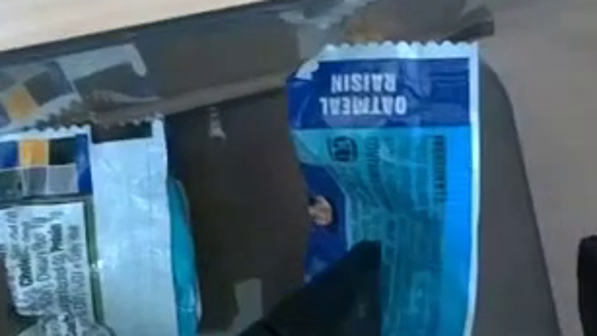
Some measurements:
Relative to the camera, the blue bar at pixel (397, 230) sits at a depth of 0.102 m.
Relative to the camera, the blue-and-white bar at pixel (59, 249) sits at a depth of 0.125 m.
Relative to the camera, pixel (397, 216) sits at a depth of 0.101 m.
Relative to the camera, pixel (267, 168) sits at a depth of 0.151 m.
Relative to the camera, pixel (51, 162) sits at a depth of 0.124 m.
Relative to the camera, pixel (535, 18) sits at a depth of 0.165 m.
